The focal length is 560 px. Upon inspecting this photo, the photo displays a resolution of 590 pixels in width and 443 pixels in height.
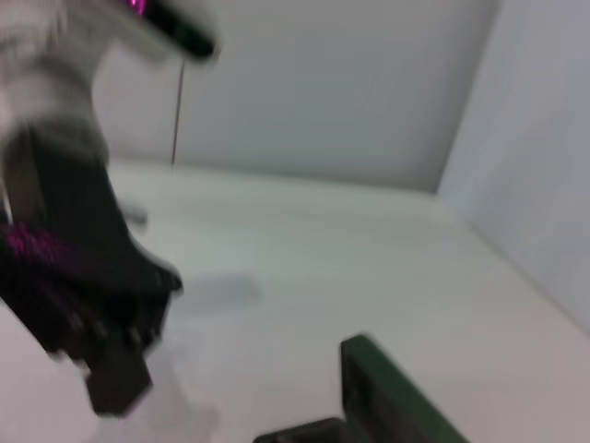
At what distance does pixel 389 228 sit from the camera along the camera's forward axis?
73.4 cm

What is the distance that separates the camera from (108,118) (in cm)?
67.2

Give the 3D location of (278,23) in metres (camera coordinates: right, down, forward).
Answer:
(-0.027, -0.238, 0.670)

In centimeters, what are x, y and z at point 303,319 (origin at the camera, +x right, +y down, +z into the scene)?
(0.2, 8.9, 51.0)

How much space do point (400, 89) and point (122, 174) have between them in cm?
38.5

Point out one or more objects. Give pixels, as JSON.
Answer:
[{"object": "case", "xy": [387, 396]}]

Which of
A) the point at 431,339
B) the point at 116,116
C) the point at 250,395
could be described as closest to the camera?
the point at 250,395

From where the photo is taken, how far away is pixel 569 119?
60.1 cm

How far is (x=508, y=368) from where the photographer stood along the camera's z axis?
498 mm

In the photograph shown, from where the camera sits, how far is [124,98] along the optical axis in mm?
665

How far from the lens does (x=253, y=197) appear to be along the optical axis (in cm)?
74.3

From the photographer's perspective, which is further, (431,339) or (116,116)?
(116,116)

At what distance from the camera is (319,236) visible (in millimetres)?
672

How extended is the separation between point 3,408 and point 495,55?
2.181 ft

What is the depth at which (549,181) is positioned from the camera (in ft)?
2.05

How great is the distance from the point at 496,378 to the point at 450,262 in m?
0.21

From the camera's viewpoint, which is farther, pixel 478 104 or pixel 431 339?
pixel 478 104

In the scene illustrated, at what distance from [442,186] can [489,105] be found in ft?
0.48
